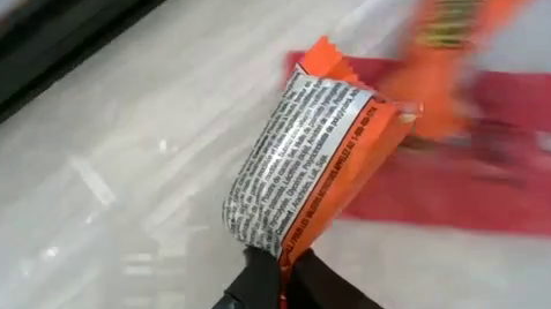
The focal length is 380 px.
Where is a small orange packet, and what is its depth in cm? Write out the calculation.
Pixel: (306, 161)
Edge pixels: (235, 236), (364, 84)
Size in the image = √((364 − 235)² + (236 − 84)²) = 199 px
True size ≈ 5.2 cm
Depth = focal length × true size ÷ size in the image = 380 × 5.2 ÷ 199 = 9.9 cm
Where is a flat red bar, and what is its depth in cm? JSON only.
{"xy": [491, 167], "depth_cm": 13.0}
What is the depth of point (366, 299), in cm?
7.2
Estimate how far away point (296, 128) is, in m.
0.10
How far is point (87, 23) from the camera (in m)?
0.13
